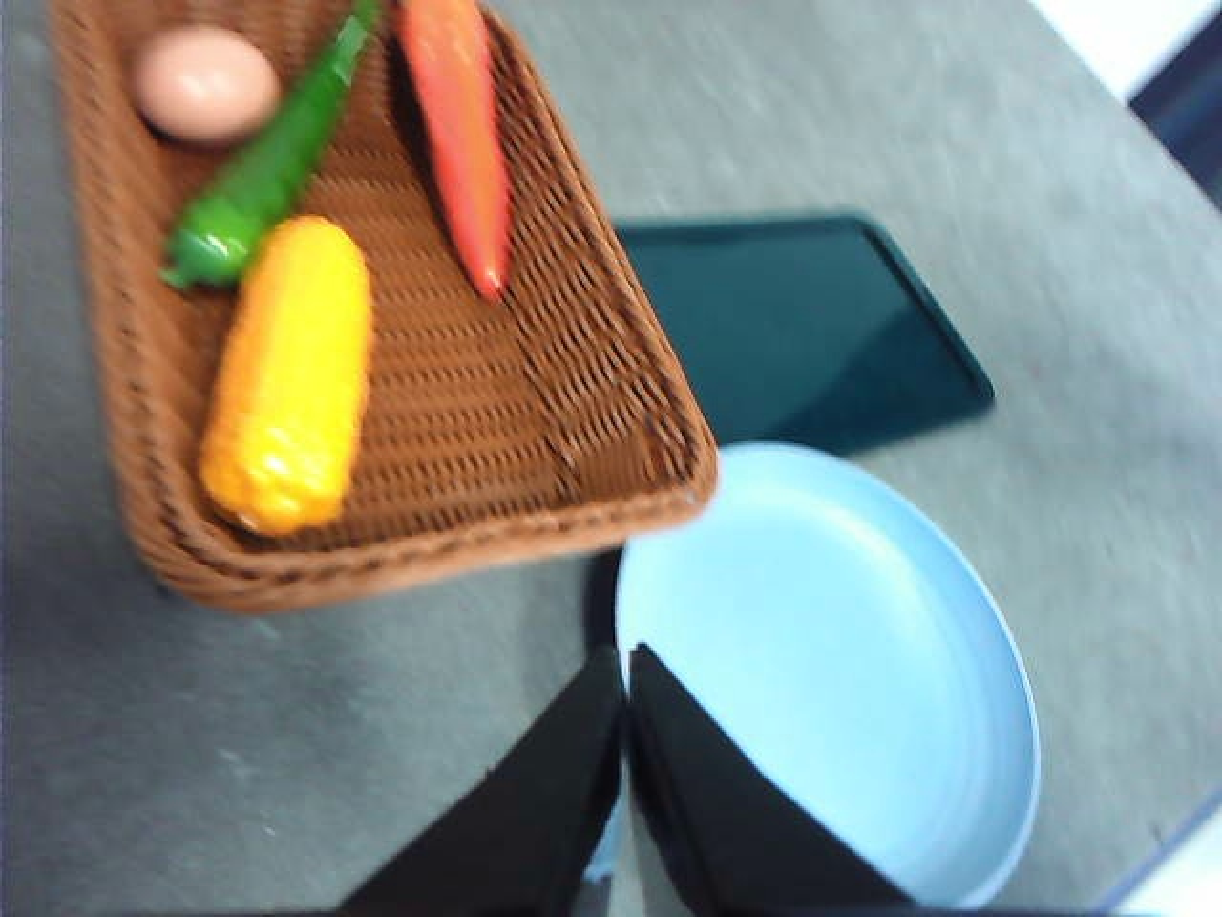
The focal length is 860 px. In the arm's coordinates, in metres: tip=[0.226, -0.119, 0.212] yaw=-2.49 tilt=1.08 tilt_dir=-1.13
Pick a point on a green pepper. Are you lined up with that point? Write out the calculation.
Green pepper: pixel (270, 172)
Where the gripper would land if lowered straight down: below the image
Error right in the image ≈ -0.105 m
Error up in the image ≈ 0.258 m
Image right, in the arm's axes = (cos(yaw), sin(yaw)) = (cos(-2.49), sin(-2.49)) = (-0.795, -0.606)
Image up, in the arm's axes = (-sin(yaw), cos(yaw)) = (0.606, -0.795)
Move = error right × image right + error up × image up = -0.105 × (-0.795, -0.606) + 0.258 × (0.606, -0.795) = (0.240, -0.141) m
Goal = tip + move = (0.226, -0.119) + (0.240, -0.141) = (0.466, -0.260) m
Length of the move = √(0.240² + (-0.141)²) = 0.278 m
Lined up (within 0.02 m)? 0.278 ≥ 0.02, so no
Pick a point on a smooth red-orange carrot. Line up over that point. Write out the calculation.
Smooth red-orange carrot: pixel (459, 134)
Where the gripper would land if lowered straight down: below the image
Error right in the image ≈ -0.036 m
Error up in the image ≈ 0.309 m
Image right, in the arm's axes = (cos(yaw), sin(yaw)) = (cos(-2.49), sin(-2.49)) = (-0.795, -0.606)
Image up, in the arm's axes = (-sin(yaw), cos(yaw)) = (0.606, -0.795)
Move = error right × image right + error up × image up = -0.036 × (-0.795, -0.606) + 0.309 × (0.606, -0.795) = (0.216, -0.224) m
Goal = tip + move = (0.226, -0.119) + (0.216, -0.224) = (0.442, -0.343) m
Length of the move = √(0.216² + (-0.224)²) = 0.311 m
Lined up already (within 0.02 m)? 0.311 ≥ 0.02, so no
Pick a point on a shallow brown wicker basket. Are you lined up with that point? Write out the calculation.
Shallow brown wicker basket: pixel (590, 409)
Where the gripper would land if lowered straight down: below the image
Error right in the image ≈ 0.042 m
Error up in the image ≈ 0.193 m
Image right, in the arm's axes = (cos(yaw), sin(yaw)) = (cos(-2.49), sin(-2.49)) = (-0.795, -0.606)
Image up, in the arm's axes = (-sin(yaw), cos(yaw)) = (0.606, -0.795)
Move = error right × image right + error up × image up = 0.042 × (-0.795, -0.606) + 0.193 × (0.606, -0.795) = (0.084, -0.179) m
Goal = tip + move = (0.226, -0.119) + (0.084, -0.179) = (0.310, -0.298) m
Length of the move = √(0.084² + (-0.179)²) = 0.198 m
Lined up (within 0.02 m)? 0.198 ≥ 0.02, so no
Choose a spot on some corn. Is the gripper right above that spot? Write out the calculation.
Corn: pixel (293, 375)
Where the gripper would land if lowered straight down: below the image
Error right in the image ≈ -0.071 m
Error up in the image ≈ 0.146 m
Image right, in the arm's axes = (cos(yaw), sin(yaw)) = (cos(-2.49), sin(-2.49)) = (-0.795, -0.606)
Image up, in the arm's axes = (-sin(yaw), cos(yaw)) = (0.606, -0.795)
Move = error right × image right + error up × image up = -0.071 × (-0.795, -0.606) + 0.146 × (0.606, -0.795) = (0.145, -0.073) m
Goal = tip + move = (0.226, -0.119) + (0.145, -0.073) = (0.371, -0.192) m
Length of the move = √(0.145² + (-0.073)²) = 0.162 m
Lined up (within 0.02 m)? 0.162 ≥ 0.02, so no
